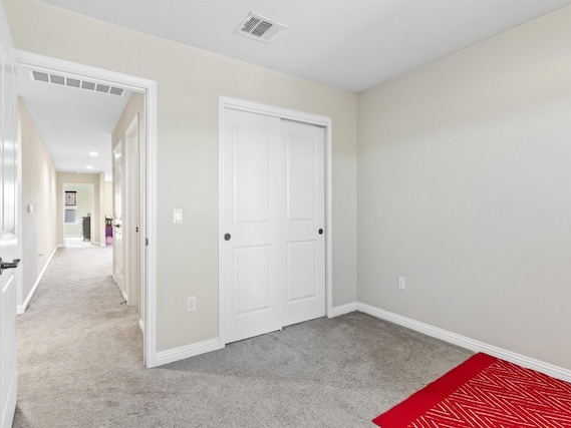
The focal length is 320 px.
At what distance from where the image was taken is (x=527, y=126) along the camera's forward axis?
242 centimetres

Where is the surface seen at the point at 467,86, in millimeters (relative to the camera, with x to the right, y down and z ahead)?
(1556, -1092, 2772)

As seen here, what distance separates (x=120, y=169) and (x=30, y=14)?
101 inches

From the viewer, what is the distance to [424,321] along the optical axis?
3.11 meters

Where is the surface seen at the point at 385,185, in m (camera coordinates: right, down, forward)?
(1.09, -0.30, 3.49)

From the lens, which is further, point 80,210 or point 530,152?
point 80,210

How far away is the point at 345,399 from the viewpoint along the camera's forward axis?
2.03 meters

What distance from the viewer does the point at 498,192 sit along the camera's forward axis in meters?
2.58

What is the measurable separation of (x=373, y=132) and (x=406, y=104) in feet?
1.53

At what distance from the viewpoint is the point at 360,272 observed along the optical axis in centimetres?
379

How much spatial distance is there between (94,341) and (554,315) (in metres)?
3.74

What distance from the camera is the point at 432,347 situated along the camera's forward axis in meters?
2.79

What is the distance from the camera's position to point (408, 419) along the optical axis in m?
1.82

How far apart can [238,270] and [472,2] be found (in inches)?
106

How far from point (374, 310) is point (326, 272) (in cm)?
69

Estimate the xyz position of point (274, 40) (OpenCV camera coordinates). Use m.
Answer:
(-0.09, -1.39, 2.56)

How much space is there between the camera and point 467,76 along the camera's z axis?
2.77m

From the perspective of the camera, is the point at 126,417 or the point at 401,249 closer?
the point at 126,417

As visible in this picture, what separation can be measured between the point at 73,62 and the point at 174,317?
6.52 feet

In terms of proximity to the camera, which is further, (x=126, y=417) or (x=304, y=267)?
(x=304, y=267)

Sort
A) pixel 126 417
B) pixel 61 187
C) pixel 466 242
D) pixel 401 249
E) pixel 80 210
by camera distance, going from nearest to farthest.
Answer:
pixel 126 417 → pixel 466 242 → pixel 401 249 → pixel 61 187 → pixel 80 210

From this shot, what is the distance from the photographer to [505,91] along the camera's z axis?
2535 mm

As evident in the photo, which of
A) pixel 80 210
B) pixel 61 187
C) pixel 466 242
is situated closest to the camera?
pixel 466 242
